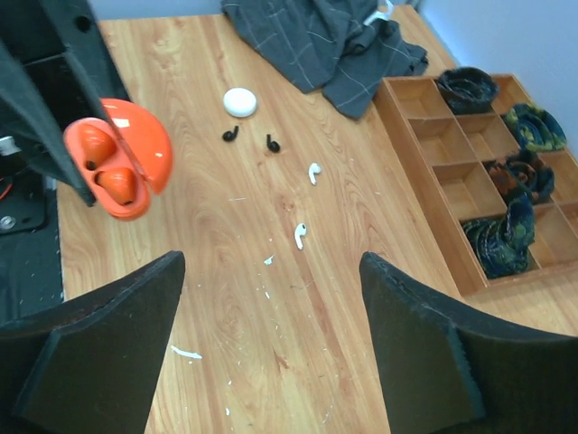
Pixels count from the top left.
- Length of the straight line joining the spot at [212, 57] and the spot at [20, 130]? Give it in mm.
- Just about 456 millimetres.
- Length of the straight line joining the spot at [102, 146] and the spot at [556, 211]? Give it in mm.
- Just about 569 millimetres.
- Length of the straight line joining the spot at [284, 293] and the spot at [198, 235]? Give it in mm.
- Just about 127 millimetres.
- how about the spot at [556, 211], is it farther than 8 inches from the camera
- Yes
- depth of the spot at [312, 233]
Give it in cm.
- Depth: 45.7 centimetres.
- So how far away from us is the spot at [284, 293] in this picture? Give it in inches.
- I'd estimate 16.3 inches.
